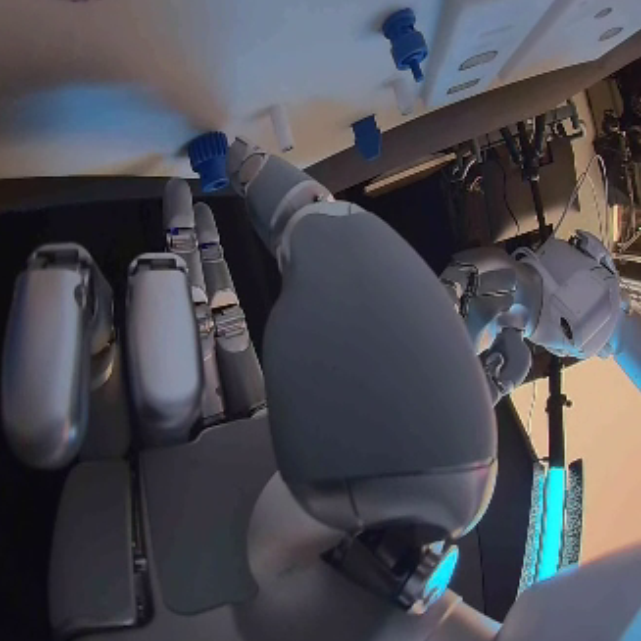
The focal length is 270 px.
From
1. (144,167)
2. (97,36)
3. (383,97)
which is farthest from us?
(383,97)

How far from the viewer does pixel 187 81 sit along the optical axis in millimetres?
65

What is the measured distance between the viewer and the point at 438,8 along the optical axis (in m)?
0.069

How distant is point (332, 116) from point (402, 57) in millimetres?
81

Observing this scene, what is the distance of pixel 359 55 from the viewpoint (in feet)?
0.298

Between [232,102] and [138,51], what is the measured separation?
52 mm

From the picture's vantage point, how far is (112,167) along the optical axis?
0.090 metres

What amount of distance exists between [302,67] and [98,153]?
0.092 meters

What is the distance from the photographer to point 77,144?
60 millimetres

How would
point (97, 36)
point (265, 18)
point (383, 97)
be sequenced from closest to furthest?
point (97, 36)
point (265, 18)
point (383, 97)

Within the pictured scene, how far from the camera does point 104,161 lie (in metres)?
0.082

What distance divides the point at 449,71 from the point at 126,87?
0.157m

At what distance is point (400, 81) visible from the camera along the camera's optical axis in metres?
0.125

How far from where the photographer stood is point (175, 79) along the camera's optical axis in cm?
6.1

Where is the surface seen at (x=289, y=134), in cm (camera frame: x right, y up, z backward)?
(-1.4, 7.3, -11.5)

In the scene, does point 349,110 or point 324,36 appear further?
point 349,110

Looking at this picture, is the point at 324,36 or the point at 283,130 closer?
the point at 324,36

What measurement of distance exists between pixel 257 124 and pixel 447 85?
12.4 centimetres

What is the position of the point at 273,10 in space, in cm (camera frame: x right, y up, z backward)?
(-1.0, 7.0, -5.2)

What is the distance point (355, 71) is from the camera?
10.4 centimetres

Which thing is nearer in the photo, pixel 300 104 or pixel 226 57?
pixel 226 57

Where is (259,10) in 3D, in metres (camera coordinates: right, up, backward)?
(-0.014, 0.068, -0.050)
